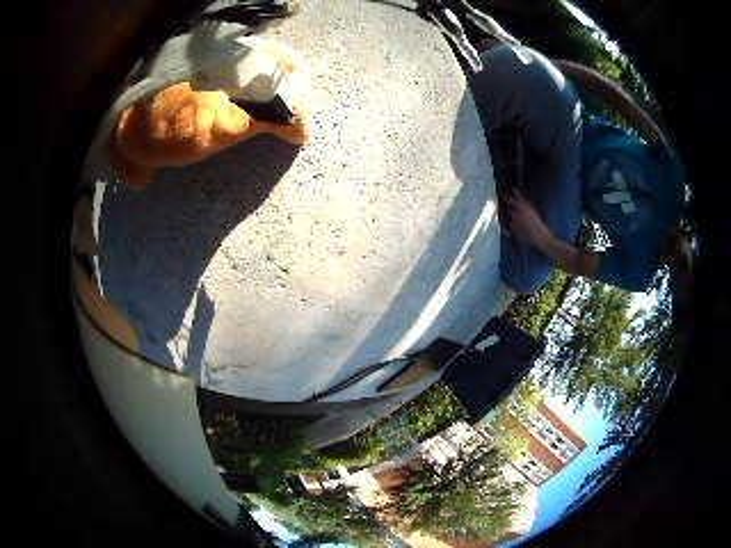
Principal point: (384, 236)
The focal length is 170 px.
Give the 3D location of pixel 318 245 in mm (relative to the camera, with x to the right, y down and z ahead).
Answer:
(-55, -7, 146)

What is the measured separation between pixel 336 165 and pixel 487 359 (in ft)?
3.018

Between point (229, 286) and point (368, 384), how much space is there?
40.4cm

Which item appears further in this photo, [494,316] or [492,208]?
[494,316]

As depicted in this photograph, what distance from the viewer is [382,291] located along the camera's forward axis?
0.706ft

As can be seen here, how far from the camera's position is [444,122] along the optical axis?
0.497 feet

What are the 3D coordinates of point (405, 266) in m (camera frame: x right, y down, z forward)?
(0.030, 0.016, 0.217)

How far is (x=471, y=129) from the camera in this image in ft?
0.571

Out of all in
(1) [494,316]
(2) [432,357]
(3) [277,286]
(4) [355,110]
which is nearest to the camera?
(4) [355,110]

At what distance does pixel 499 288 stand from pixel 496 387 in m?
0.443

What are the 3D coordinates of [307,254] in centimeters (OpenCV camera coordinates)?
(-6.5, 0.1, 14.4)

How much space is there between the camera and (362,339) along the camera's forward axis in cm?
24.3

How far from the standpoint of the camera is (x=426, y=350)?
388mm

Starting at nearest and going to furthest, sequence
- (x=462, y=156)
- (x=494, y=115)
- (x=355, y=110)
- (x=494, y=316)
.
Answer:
1. (x=355, y=110)
2. (x=462, y=156)
3. (x=494, y=115)
4. (x=494, y=316)

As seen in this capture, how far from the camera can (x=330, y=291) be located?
175 mm

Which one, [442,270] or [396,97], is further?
[442,270]

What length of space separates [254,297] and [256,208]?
3.27 inches

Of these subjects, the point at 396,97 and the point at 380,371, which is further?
the point at 380,371

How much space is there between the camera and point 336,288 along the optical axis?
17.8 cm

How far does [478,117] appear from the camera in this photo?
0.562 ft

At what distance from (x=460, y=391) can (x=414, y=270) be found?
2.648ft

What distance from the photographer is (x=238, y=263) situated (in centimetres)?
11.5

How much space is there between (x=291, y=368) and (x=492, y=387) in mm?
810
